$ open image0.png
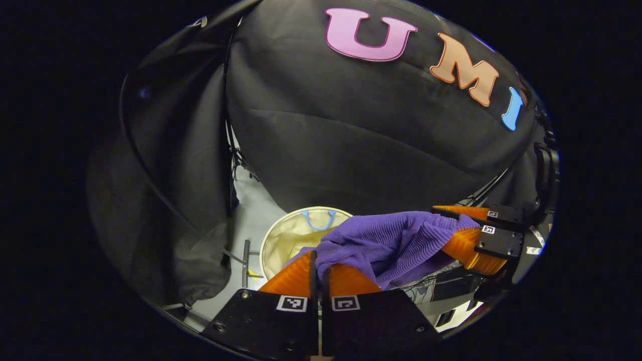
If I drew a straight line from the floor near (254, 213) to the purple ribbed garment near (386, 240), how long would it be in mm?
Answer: Approximately 869 mm.
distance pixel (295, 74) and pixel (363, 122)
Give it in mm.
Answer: Approximately 291 mm.
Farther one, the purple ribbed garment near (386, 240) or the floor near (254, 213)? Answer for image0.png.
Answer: The floor.
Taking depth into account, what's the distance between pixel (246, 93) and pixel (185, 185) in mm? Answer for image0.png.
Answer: Approximately 427 mm.
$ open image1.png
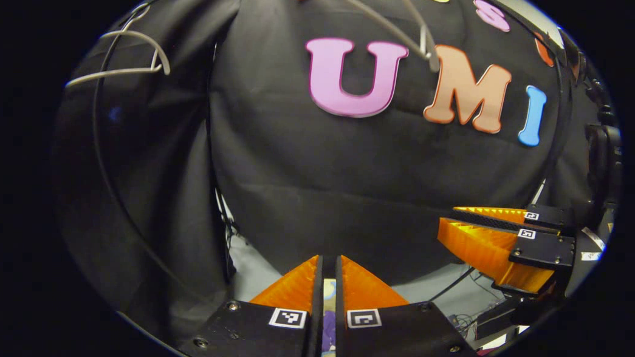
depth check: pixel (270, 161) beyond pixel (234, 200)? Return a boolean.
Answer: False
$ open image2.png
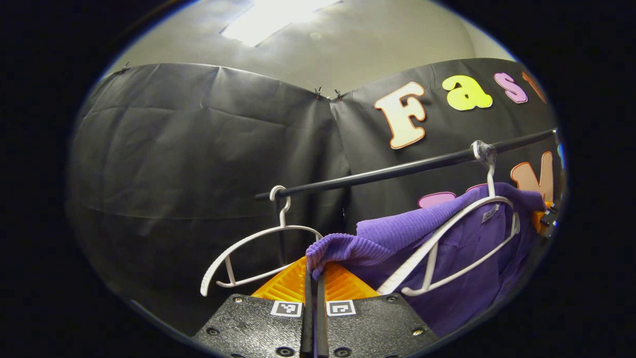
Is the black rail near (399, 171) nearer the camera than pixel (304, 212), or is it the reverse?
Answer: The black rail near (399, 171).
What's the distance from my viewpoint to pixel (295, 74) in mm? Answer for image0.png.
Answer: Approximately 398 mm.
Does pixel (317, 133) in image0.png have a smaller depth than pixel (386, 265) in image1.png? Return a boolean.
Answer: True
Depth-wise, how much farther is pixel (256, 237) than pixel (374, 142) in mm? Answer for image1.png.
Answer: Approximately 262 mm.
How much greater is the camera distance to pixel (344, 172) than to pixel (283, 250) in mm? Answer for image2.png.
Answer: Approximately 494 mm.
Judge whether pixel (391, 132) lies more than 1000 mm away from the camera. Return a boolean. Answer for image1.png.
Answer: False
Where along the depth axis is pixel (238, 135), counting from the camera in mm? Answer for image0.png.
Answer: Approximately 593 mm.
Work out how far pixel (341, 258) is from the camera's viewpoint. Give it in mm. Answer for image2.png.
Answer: Approximately 108 mm.
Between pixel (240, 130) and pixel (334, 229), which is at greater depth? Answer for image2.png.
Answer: Pixel (334, 229).
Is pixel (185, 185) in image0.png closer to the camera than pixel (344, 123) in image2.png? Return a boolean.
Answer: True
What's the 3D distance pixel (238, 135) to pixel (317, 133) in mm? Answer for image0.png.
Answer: Approximately 345 mm.
